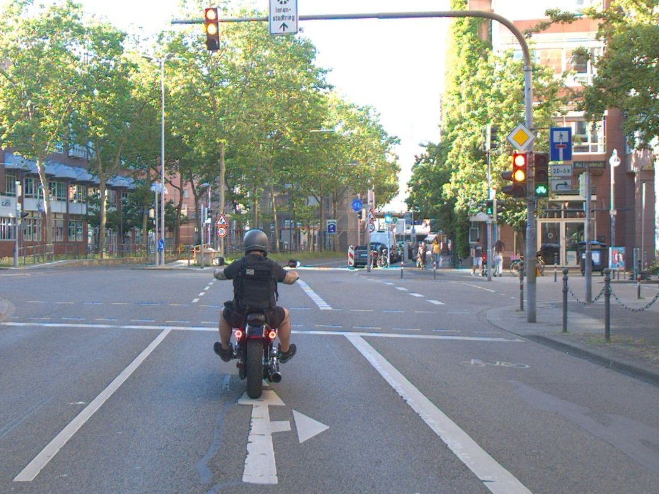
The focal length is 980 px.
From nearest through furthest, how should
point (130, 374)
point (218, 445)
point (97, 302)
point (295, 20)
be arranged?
point (218, 445) → point (130, 374) → point (295, 20) → point (97, 302)

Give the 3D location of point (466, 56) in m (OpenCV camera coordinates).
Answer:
(8.70, -11.53, 62.54)

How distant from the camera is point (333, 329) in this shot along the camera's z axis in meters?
16.6

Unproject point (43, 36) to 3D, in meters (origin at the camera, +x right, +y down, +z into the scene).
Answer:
(-17.45, -12.26, 58.69)

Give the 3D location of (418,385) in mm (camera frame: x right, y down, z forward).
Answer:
(930, 1393, 10379)

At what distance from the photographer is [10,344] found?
14.0 m

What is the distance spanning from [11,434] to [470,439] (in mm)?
3585

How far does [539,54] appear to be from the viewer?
50.0 metres

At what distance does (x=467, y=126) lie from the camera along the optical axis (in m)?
49.8

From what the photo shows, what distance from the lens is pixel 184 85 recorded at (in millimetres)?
63323

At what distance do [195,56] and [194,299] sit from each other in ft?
119

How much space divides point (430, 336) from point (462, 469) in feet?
29.6

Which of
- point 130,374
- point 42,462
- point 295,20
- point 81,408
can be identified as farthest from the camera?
point 295,20

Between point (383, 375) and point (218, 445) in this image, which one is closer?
point (218, 445)

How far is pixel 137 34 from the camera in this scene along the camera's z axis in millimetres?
71559

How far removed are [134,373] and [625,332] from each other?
25.8 feet

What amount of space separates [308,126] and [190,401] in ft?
230

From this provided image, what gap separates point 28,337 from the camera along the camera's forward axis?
15.0 meters

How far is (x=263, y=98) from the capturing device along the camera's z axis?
56.8 metres

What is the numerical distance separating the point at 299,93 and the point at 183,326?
51994 mm

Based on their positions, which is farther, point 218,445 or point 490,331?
point 490,331

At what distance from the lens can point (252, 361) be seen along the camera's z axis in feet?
30.0
